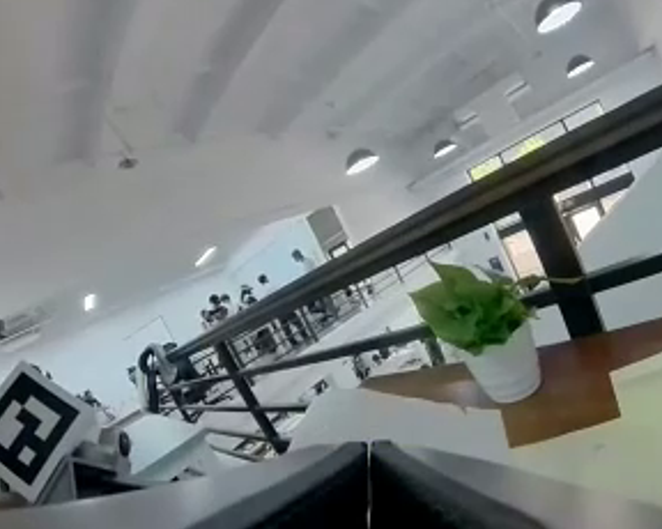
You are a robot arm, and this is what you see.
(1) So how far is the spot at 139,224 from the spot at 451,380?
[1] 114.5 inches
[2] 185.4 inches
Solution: [2]
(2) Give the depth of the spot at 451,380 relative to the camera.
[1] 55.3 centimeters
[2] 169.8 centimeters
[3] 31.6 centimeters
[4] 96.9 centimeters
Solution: [1]
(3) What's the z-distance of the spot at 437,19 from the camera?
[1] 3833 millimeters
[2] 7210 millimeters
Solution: [1]
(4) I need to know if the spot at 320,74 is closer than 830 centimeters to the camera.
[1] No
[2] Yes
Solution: [2]
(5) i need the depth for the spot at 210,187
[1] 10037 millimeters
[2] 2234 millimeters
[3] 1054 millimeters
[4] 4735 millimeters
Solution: [4]
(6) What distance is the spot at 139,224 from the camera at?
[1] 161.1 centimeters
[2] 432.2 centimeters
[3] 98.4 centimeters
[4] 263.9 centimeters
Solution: [2]
